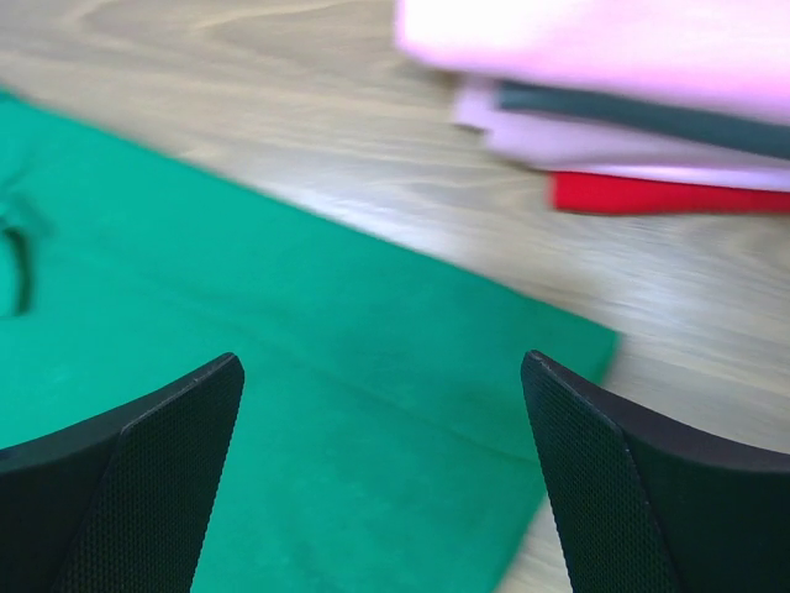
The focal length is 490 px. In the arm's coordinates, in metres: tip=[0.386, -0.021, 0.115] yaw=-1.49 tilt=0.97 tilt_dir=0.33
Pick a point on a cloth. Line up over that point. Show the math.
Cloth: pixel (547, 142)
Spot straight below the gripper: (454, 347)
Gap right in the image ≈ 0.048 m
Gap up in the image ≈ 0.088 m
Image right, in the arm's axes = (cos(yaw), sin(yaw)) = (cos(-1.49), sin(-1.49)) = (0.081, -0.997)
Image up, in the arm's axes = (-sin(yaw), cos(yaw)) = (0.997, 0.081)
Move = gap right · image right + gap up · image up = 0.048 · (0.081, -0.997) + 0.088 · (0.997, 0.081) = (0.092, -0.041) m
Target = tip + move = (0.386, -0.021) + (0.092, -0.041) = (0.478, -0.062) m
Length of the move = √(0.092² + (-0.041)²) = 0.101 m
Lined up already (within 0.02 m)? 0.101 ≥ 0.02, so no
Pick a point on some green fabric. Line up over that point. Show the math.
Green fabric: pixel (383, 472)
Spot straight below the gripper: (454, 347)
Gap right in the image ≈ -0.040 m
Gap up in the image ≈ -0.065 m
Image right, in the arm's axes = (cos(yaw), sin(yaw)) = (cos(-1.49), sin(-1.49)) = (0.081, -0.997)
Image up, in the arm's axes = (-sin(yaw), cos(yaw)) = (0.997, 0.081)
Move = gap right · image right + gap up · image up = -0.040 · (0.081, -0.997) + (-0.065) · (0.997, 0.081) = (-0.068, 0.035) m
Target = tip + move = (0.386, -0.021) + (-0.068, 0.035) = (0.318, 0.014) m
Length of the move = √((-0.068)² + 0.035²) = 0.076 m
Lined up already (within 0.02 m)? 0.076 ≥ 0.02, so no
